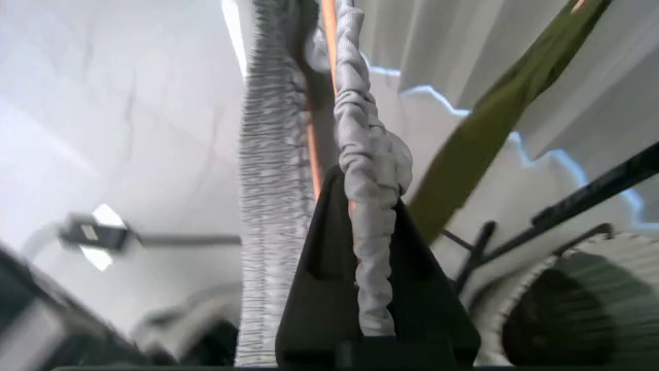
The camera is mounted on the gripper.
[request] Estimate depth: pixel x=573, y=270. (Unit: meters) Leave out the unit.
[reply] 0.98
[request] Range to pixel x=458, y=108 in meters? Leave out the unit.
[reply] 1.41
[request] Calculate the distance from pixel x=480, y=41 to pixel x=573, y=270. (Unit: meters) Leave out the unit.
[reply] 0.78
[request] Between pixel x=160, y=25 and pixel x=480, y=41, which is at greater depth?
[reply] pixel x=160, y=25
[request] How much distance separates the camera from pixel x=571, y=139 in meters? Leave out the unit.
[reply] 1.21
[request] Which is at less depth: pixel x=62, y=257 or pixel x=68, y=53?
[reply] pixel x=62, y=257
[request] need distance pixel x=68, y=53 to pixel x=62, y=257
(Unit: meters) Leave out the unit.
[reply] 1.05
